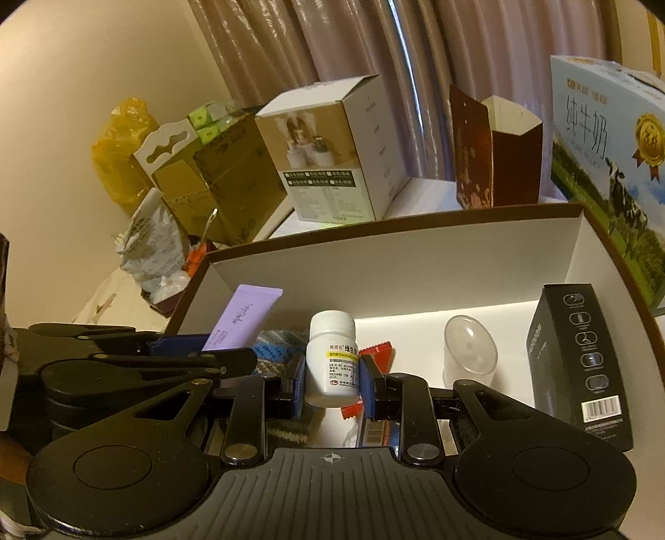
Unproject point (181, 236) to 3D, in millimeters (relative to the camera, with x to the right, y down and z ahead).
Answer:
(-518, -177, 978)

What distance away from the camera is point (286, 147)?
0.37 meters

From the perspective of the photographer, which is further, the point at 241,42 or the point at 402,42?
the point at 241,42

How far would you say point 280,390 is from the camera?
100 millimetres

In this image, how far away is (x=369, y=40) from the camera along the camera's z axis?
0.91 metres

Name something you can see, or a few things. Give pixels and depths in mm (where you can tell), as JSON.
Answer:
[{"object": "black carton", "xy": [582, 362], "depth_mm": 141}, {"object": "white pill bottle", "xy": [333, 359], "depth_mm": 131}, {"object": "clear plastic cup", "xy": [470, 349]}, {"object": "knitted striped cloth", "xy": [277, 349], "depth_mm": 292}]

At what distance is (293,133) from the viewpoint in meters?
0.35

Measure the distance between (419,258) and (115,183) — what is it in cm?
140.2

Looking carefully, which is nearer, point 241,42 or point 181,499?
point 181,499

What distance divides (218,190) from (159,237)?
0.26 meters

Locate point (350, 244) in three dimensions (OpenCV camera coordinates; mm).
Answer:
(15, -35, 245)

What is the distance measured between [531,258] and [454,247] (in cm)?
7.2

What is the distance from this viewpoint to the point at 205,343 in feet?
0.70

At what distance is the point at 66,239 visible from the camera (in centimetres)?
105.0

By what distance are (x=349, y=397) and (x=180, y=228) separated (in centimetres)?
112.6

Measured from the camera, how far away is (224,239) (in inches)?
41.61

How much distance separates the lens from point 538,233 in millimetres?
204

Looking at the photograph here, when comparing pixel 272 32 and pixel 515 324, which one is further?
pixel 272 32
